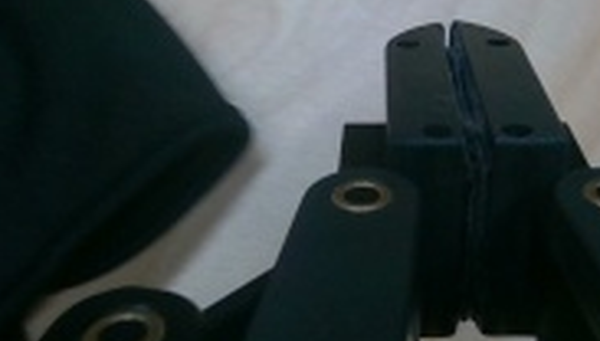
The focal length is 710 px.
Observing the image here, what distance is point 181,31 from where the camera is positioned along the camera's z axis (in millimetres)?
157

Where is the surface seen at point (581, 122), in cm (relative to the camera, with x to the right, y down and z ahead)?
(5.7, -0.9, 13.7)

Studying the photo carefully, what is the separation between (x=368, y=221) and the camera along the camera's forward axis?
0.074 meters

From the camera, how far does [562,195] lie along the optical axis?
7.5 centimetres

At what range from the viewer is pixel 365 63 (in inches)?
5.84

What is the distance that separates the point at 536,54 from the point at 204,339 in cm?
10.5

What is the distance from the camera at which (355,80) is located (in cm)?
14.7

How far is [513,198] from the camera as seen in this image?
0.271 ft

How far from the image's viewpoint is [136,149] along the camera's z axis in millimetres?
130

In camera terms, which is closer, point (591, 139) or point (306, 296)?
point (306, 296)

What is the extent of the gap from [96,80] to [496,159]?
8.4 cm

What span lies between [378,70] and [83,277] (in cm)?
6.9

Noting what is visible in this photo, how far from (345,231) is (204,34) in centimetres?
9.4

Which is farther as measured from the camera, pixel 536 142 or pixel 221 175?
pixel 221 175

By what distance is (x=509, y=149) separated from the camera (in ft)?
0.264

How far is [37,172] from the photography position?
0.432 feet

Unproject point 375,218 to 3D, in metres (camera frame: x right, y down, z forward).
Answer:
(0.008, 0.005, 0.074)

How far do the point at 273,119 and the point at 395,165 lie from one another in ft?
0.214

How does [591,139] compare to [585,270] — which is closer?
[585,270]

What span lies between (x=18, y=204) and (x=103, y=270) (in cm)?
1.9

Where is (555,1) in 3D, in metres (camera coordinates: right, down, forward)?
(0.056, -0.037, 0.147)
